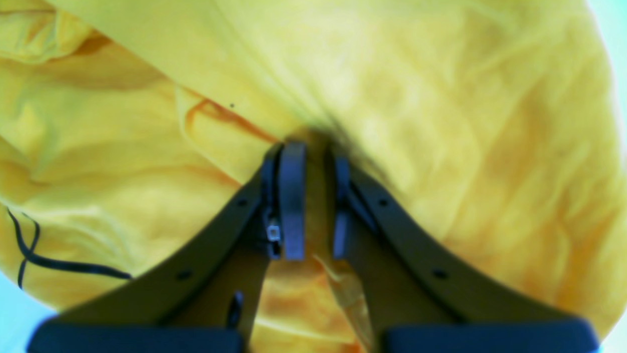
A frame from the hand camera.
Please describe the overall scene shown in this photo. A rumpled yellow cloth fills most of the view, with folds running across it and a few black lines at its left side. Two dark gripper fingers reach in from the bottom and meet near the center, close against the cloth. Pale, bluish-white areas are visible at the edges.
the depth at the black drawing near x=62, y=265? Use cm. Approx. 12.3 centimetres
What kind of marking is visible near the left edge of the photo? Curved black lines
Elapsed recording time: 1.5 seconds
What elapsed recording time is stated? 1.5 seconds
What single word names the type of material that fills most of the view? Fabric
